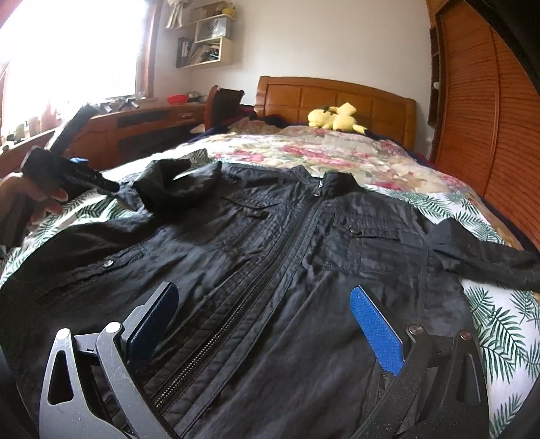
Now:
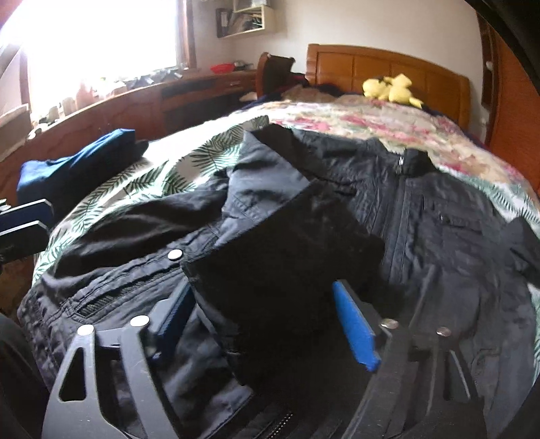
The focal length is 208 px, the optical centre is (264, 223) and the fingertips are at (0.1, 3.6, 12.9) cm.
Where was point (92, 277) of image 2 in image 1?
[47, 279]
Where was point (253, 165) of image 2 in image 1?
[176, 196]
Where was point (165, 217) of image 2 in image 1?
[104, 237]
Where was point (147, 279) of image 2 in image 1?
[87, 279]
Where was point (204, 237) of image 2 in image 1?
[132, 253]
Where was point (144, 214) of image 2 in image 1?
[88, 233]
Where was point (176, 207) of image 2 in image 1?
[113, 229]
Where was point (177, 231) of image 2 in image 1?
[112, 247]
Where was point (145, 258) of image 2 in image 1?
[87, 266]
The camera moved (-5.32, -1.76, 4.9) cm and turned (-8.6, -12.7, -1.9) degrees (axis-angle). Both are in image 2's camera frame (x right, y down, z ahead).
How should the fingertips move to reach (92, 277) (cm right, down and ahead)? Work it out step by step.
Same point in image 1: (47, 279)
Lens distortion: too large to triangulate
Estimated depth ≈ 13.5 cm
Right of the camera ≈ -15.5 cm
Down from the camera ≈ 4.8 cm
From the fingertips = (right, down, depth) − fingertips = (-15.5, 4.8, 13.5) − (0.1, 3.6, 12.9) = (-15.6, 1.2, 0.6) cm
Between the fingers? no
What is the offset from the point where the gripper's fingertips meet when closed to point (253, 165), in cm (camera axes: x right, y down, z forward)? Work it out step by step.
Same point in image 1: (176, 196)
Lens distortion: too large to triangulate
Estimated depth ≈ 24.9 cm
Right of the camera ≈ -1.3 cm
Down from the camera ≈ -7.1 cm
From the fingertips = (right, down, depth) − fingertips = (-1.3, -7.1, 24.9) − (0.1, 3.6, 12.9) = (-1.4, -10.7, 12.0) cm
Between the fingers? no
